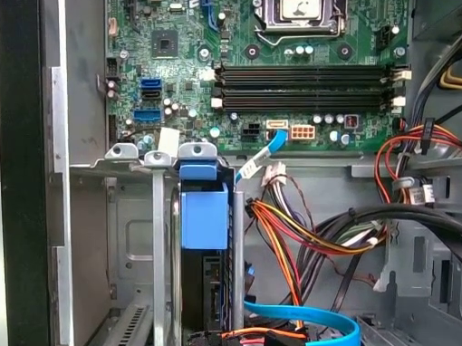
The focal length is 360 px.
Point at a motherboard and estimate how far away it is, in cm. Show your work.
Position in the image: (226, 70)
Opposite edges: (106, 74), (409, 74)
Span in the image = 409 - 106 = 303 px
Physical span ~ 24.0 cm
Depth = focal length * physical span / span in the image = 360 * 24.0 / 303 = 28.5 cm
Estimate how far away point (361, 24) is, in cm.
29.1
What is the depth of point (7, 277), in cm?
15.2
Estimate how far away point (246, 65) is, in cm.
29.4
